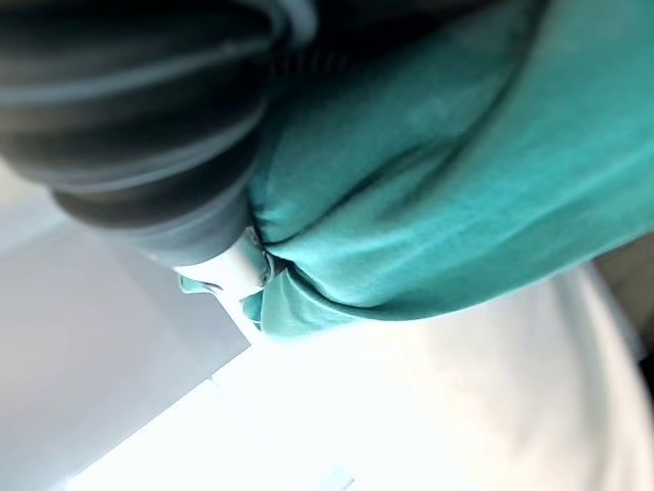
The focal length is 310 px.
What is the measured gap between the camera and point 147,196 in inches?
3.55

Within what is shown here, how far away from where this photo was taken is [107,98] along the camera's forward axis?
63mm

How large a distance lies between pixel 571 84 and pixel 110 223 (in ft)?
0.53

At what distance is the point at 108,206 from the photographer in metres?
0.09

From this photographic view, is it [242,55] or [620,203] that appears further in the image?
[620,203]

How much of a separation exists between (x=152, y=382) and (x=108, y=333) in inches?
7.85

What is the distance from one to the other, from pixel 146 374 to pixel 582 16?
113.9cm

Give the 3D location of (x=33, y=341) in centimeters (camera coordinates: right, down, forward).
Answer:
(-86.0, 25.1, 92.0)

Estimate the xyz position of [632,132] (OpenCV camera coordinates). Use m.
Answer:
(0.120, -0.048, 0.116)

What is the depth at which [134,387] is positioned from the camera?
943 millimetres

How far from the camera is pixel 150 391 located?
0.95 metres

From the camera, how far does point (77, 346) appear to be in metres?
0.93

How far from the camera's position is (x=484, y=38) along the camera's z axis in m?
0.11

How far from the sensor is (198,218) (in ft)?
0.32

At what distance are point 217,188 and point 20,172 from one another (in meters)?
0.04

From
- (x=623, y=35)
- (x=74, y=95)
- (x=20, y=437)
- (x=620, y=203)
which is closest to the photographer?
(x=74, y=95)

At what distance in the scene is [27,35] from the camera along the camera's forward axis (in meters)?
0.05

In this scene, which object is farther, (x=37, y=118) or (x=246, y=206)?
(x=246, y=206)

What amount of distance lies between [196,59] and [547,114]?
0.12m

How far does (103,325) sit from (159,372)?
0.22 meters

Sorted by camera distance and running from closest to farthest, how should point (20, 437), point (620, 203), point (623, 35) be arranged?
point (623, 35), point (620, 203), point (20, 437)

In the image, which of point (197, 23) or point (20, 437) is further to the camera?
point (20, 437)

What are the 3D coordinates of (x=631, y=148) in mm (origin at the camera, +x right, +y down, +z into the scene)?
(124, -43, 120)
